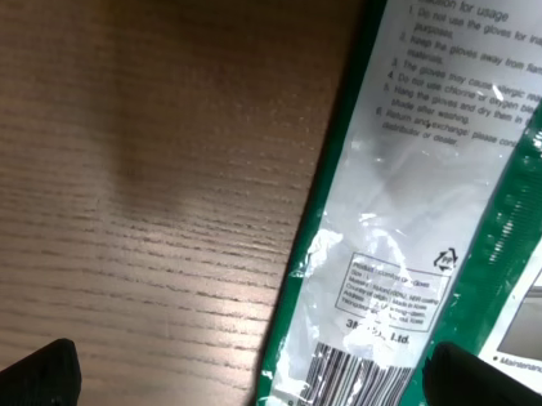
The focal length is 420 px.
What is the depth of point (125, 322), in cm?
15.4
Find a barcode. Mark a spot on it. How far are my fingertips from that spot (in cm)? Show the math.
Where the fingertips would meet: pixel (245, 364), depth ≈ 9.5 cm
Barcode: pixel (354, 389), depth ≈ 15.2 cm
Forward = object depth − fingertip depth = 15.2 − 9.5 = 5.7 cm
Right of the fingertips ≈ 3.9 cm
Down from the fingertips ≈ 3.0 cm
Straight-line distance = √(forward² + right² + down²) = √(5.7² + 3.9² + 3.0²) = 7.5 cm
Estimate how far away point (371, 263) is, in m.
0.137
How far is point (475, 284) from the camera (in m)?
0.137
